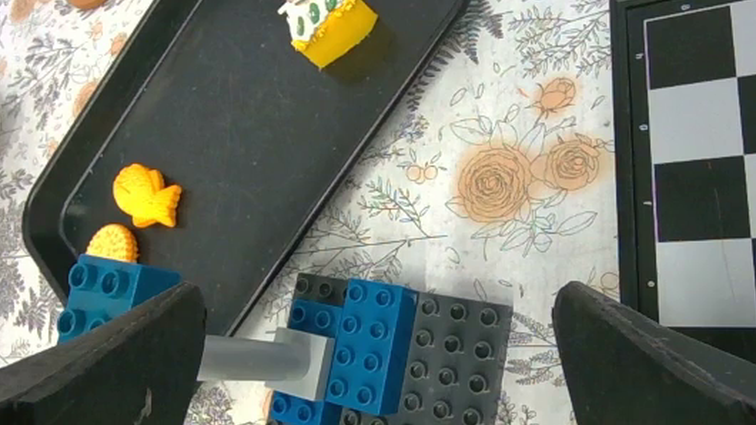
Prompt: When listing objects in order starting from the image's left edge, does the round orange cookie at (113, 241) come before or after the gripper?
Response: before

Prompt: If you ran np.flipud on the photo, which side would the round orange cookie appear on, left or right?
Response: left

